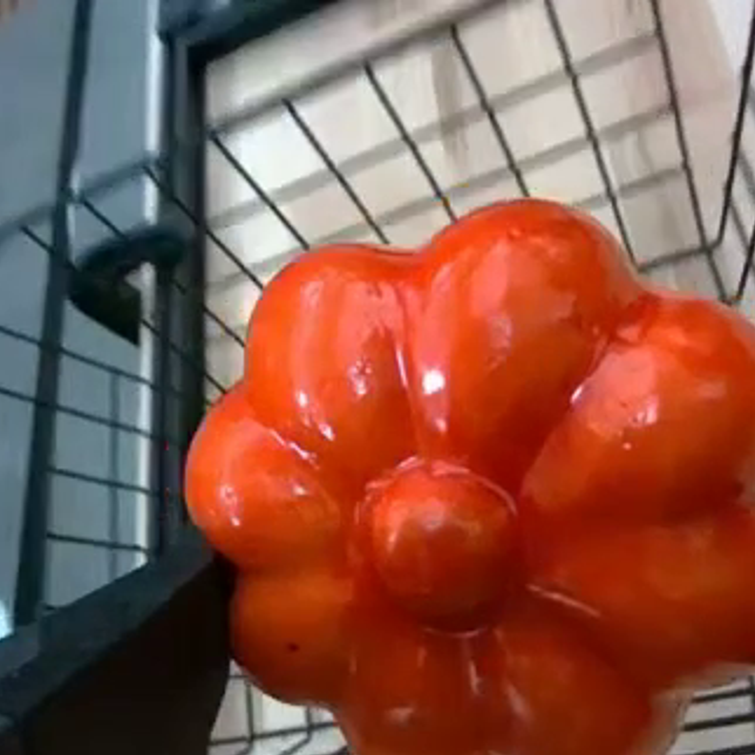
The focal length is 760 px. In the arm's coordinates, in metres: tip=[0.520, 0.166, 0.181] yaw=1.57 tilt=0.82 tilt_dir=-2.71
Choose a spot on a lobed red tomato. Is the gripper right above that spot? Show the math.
Lobed red tomato: at (491, 479)
Going straight down, the gripper lands at: (508, 562)
Error right in the image ≈ 0.007 m, after correcting for the viewing angle (in raw pixels, the point is left of the landing spot)
Error up in the image ≈ 0.004 m
Image right, in the arm's axes = (cos(yaw), sin(yaw)) = (cos(1.57), sin(1.57)) = (0.001, 1.000)
Image up, in the arm's axes = (-sin(yaw), cos(yaw)) = (-1.000, 0.001)
Move = error right * image right + error up * image up = 0.007 * (0.001, 1.000) + 0.004 * (-1.000, 0.001) = (-0.004, 0.007) m
Target = tip + move = (0.520, 0.166) + (-0.004, 0.007) = (0.516, 0.173) m
Distance to move = sqrt((-0.004)^2 + 0.007^2) = 0.008 m
Lined up (within 0.02 m)? 0.008 < 0.02, so yes
